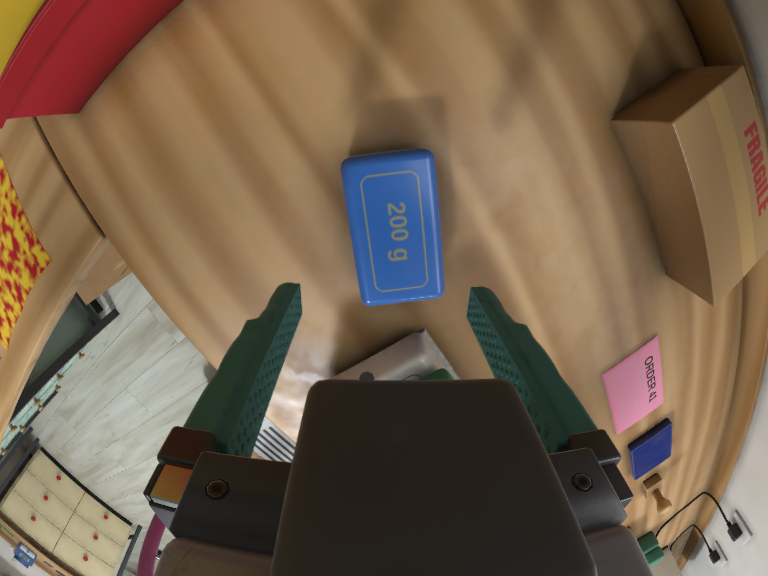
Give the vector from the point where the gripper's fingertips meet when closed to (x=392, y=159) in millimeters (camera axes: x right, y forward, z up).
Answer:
(4, 20, 78)

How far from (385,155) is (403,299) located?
0.295ft

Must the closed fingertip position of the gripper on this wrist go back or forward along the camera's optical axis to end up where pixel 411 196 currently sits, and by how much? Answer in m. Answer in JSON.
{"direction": "forward", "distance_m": 0.028}

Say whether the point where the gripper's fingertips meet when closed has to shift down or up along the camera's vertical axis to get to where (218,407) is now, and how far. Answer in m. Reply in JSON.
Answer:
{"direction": "down", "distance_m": 0.026}

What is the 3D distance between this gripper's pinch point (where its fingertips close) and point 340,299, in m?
0.099

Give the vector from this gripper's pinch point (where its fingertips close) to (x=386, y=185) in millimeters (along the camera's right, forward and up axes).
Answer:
(1, 25, 64)

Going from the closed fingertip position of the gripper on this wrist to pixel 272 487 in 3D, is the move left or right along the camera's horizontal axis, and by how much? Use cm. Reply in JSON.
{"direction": "left", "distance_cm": 2.0}

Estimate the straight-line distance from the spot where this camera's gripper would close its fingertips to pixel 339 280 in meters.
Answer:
0.094

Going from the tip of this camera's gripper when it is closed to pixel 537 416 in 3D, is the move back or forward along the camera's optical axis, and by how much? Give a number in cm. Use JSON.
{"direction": "back", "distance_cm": 8.0}

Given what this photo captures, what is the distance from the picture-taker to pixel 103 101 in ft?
0.616

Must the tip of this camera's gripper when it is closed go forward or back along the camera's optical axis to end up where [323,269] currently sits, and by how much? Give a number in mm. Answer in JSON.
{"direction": "forward", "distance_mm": 83}

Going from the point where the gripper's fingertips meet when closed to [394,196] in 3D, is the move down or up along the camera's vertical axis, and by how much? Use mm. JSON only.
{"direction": "up", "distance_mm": 58}

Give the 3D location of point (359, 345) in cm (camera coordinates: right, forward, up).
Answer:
(-2.0, 27.9, -4.6)

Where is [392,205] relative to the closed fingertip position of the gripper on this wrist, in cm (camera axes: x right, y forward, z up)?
(0.4, 3.0, 5.3)

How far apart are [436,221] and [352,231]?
5.0cm

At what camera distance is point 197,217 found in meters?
0.232

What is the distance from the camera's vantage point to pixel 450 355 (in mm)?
285

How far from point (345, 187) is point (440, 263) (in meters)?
0.074

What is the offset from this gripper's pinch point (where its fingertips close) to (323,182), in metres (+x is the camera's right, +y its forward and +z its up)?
(-0.041, 0.058, 0.077)

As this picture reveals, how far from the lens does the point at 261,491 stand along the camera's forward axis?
0.052 meters
